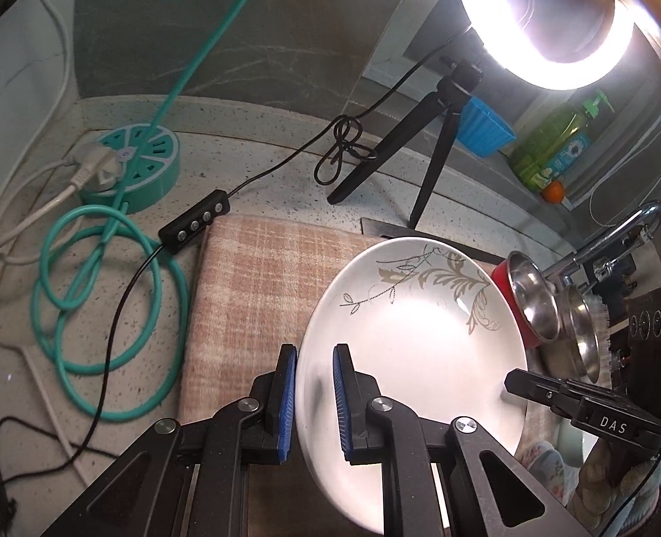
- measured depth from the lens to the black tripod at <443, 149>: 23.3 cm
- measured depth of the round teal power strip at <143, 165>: 19.5 cm
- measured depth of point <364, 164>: 25.5 cm
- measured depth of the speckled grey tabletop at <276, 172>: 28.6 cm
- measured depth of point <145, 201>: 19.8 cm
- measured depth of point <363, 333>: 14.8 cm
